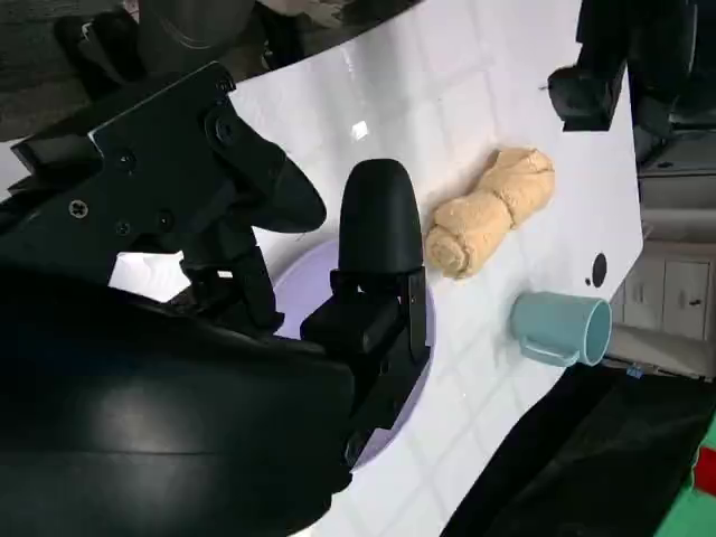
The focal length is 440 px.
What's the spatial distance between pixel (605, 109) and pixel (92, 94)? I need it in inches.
about 35.5in

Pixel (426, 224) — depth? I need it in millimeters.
about 471mm

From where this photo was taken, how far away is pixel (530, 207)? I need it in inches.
about 18.9in

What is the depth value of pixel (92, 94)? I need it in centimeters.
about 83.0cm

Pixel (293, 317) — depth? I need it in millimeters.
about 365mm

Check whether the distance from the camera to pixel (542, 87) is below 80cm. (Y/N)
Y

